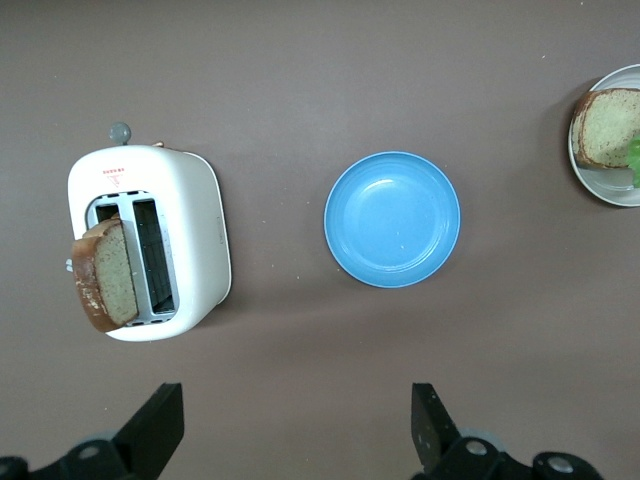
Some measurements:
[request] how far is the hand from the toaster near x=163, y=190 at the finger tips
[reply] My estimate: 32.7 centimetres.
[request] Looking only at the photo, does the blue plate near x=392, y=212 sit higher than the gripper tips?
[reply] Yes.
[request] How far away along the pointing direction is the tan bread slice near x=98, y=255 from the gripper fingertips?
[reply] Looks like 20.9 centimetres.
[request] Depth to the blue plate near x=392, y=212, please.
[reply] Roughly 58.0 centimetres.
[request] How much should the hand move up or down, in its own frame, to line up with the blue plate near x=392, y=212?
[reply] It's 7.3 centimetres up in the gripper's frame.
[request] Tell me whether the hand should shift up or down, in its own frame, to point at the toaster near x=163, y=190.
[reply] You'd move up.
